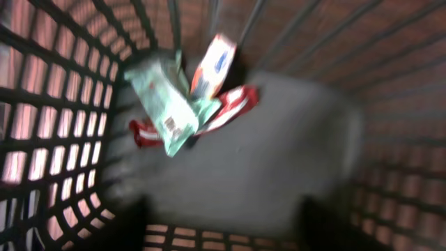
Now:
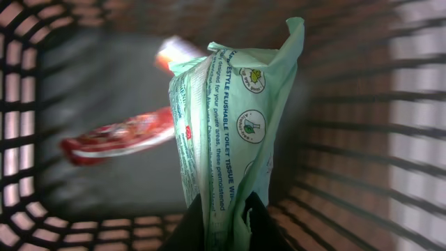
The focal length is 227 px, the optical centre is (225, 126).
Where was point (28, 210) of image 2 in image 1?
[88, 199]
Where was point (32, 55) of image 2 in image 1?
[115, 68]
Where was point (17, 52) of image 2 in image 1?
[107, 67]
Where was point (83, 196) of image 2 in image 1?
[132, 197]
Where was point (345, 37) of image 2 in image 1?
[419, 74]
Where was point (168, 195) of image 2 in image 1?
[208, 212]
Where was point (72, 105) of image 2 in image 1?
[138, 114]
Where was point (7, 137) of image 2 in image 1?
[86, 134]
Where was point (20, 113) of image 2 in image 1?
[99, 115]
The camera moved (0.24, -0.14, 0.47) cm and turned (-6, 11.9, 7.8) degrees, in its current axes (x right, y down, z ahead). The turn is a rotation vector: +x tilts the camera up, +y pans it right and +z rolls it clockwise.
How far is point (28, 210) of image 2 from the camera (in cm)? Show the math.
Same point in image 1: (88, 199)
Lens distortion: small
Corrected for the turn = (88, 199) rotated by (6, -11.9, -7.8) degrees = (32, 206)
Shift in x = 32 − 28 = 4 px, too small to triangulate
Estimated depth ≈ 23.2 cm
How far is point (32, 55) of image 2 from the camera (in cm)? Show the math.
Same point in image 1: (115, 68)
Lens distortion: small
Corrected for the turn = (115, 68) rotated by (6, -11.9, -7.8) degrees = (34, 53)
Shift in x = 34 − 32 = 2 px, too small to triangulate
Estimated depth ≈ 23.3 cm
